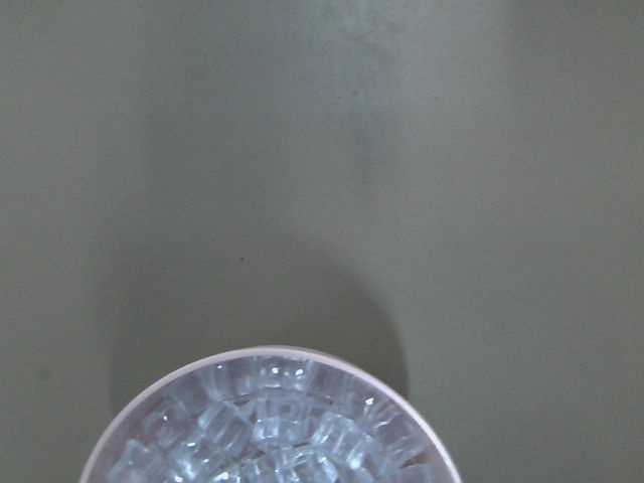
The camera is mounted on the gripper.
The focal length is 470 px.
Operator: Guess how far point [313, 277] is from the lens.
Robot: 12.7 inches
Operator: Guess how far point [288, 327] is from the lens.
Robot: 12.7 inches
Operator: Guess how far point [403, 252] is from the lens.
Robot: 12.6 inches
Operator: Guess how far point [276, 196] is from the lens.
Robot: 12.6 inches
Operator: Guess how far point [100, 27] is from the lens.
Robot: 12.6 inches
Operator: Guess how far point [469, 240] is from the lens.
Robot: 12.6 inches
